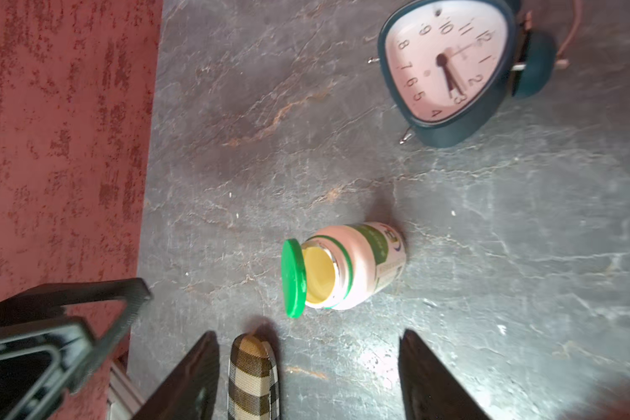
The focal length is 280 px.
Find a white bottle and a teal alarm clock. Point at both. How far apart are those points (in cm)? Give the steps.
White bottle: pixel (347, 262), depth ~ 16.8 cm
Teal alarm clock: pixel (462, 54), depth ~ 17.9 cm
Offset in the image plane ~ 14.1 cm
Depth offset = 17.9 - 16.8 = 1.1 cm
Total distance = sqrt(offset in the image plane**2 + depth offset**2) = sqrt(14.1**2 + 1.1**2) = 14.1 cm
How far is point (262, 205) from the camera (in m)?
0.340
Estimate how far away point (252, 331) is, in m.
0.339
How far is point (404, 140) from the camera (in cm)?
24.4
